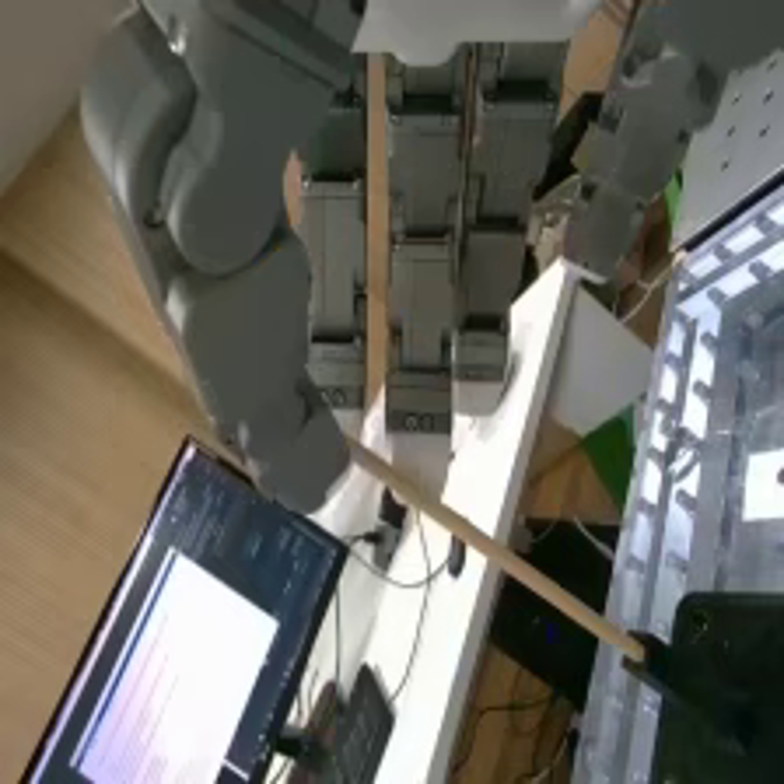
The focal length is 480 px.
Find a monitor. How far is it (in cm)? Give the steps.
Position in the image: (190, 666)
Endpoints: (107, 609), (290, 697)
Size in pixels = √((290 − 107)² + (697 − 609)²) = 203 px
Actual size ≈ 32.1 cm
Depth = focal length × actual size / size in pixels = 480 × 32.1 / 203 = 75.9 cm
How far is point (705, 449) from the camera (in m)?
0.240
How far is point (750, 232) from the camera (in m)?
0.268
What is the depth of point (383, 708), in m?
0.610
